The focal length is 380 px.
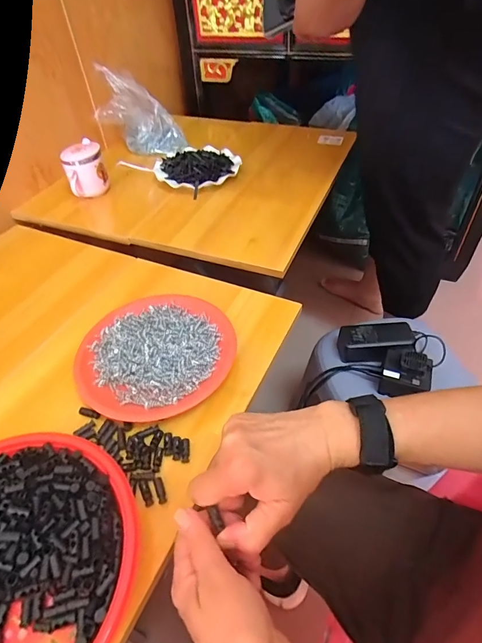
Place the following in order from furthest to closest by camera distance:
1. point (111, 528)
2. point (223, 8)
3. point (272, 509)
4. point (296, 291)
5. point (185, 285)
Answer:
point (296, 291)
point (223, 8)
point (185, 285)
point (111, 528)
point (272, 509)

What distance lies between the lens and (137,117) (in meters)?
0.92

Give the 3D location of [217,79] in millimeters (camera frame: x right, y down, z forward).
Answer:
(-70, -733, 1152)

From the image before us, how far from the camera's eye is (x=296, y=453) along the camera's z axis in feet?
0.95

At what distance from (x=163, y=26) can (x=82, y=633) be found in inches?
51.61

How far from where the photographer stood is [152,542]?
1.180ft

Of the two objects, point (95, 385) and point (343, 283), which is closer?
point (95, 385)

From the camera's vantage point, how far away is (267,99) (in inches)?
47.44

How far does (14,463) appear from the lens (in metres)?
0.37

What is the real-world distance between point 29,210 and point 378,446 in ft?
2.56

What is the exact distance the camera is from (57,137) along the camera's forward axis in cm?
86.1

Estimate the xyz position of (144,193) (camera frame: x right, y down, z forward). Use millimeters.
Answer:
(-225, -299, 887)

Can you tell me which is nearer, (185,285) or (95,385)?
(95,385)

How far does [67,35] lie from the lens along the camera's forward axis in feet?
2.63

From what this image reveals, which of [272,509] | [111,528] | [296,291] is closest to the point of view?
[272,509]

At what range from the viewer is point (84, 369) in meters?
0.46

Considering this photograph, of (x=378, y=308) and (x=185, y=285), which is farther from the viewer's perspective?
(x=378, y=308)

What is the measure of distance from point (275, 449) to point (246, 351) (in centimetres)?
21.6

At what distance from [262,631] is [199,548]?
6.2 cm

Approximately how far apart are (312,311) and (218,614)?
1.10 m

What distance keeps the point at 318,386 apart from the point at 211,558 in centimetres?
49.4

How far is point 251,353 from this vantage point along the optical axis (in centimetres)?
49.6

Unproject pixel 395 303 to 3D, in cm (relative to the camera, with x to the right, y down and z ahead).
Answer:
(37.5, -4.2, 91.6)
